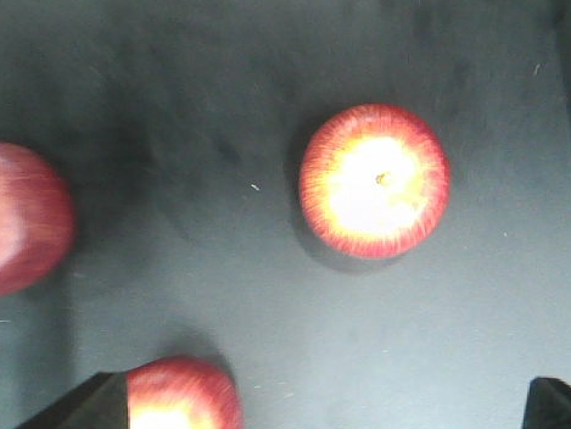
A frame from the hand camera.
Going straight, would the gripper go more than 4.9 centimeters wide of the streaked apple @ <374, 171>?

No

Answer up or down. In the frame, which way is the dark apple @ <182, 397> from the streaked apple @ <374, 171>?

Down

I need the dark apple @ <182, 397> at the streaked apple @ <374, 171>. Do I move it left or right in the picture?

Right

